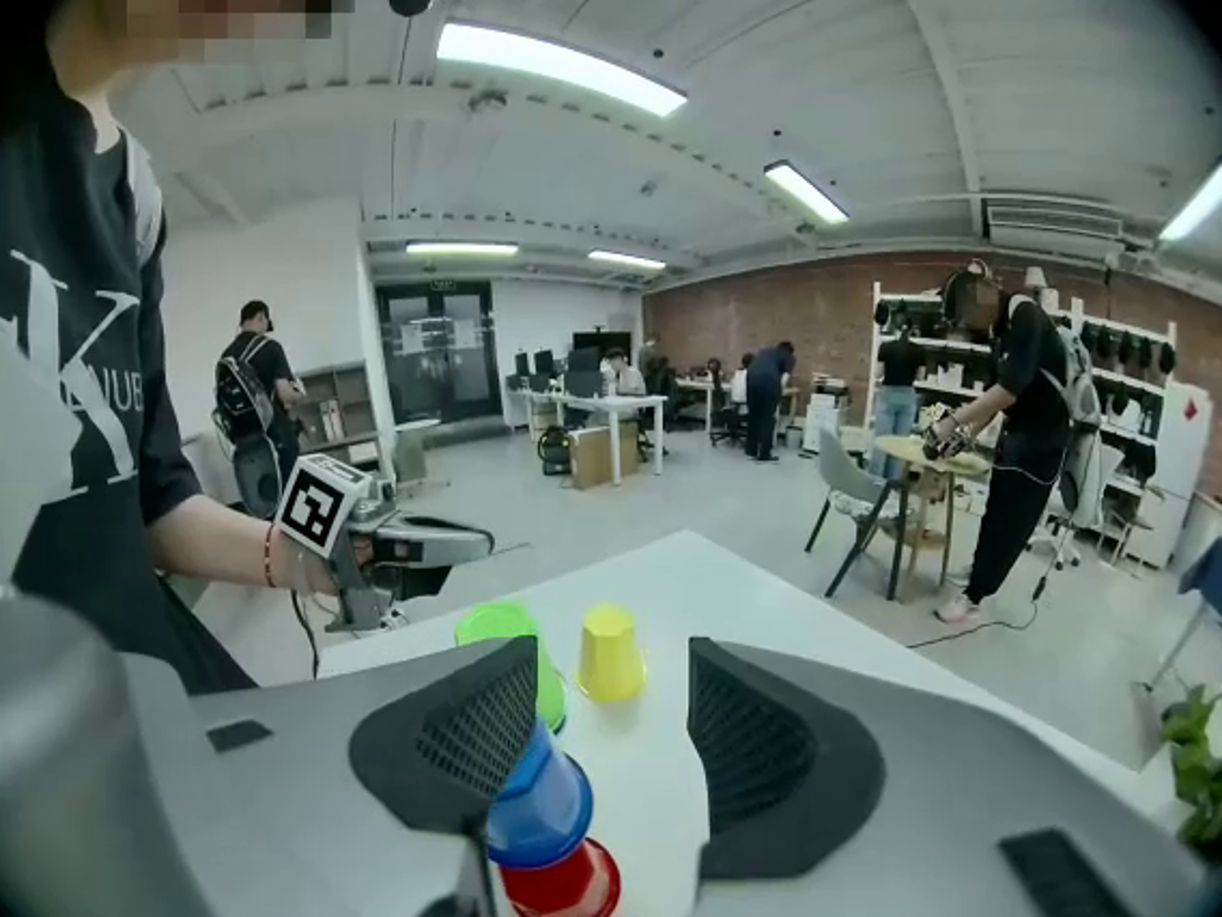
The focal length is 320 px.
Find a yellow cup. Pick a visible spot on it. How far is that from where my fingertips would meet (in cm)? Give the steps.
Where the fingertips would meet: at (590, 635), depth ≈ 10.7 cm
Yellow cup: at (612, 655), depth ≈ 26.8 cm
Ahead = object depth − fingertip depth = 26.8 − 10.7 = 16.1 cm
Right of the fingertips ≈ 0.8 cm
Down from the fingertips ≈ 10.0 cm
Straight-line distance = √(ahead² + right² + down²) = √(16.1² + 0.8² + 10.0²) = 19.0 cm
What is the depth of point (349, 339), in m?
2.146
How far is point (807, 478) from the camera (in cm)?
289.4
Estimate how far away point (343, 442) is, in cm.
211.0
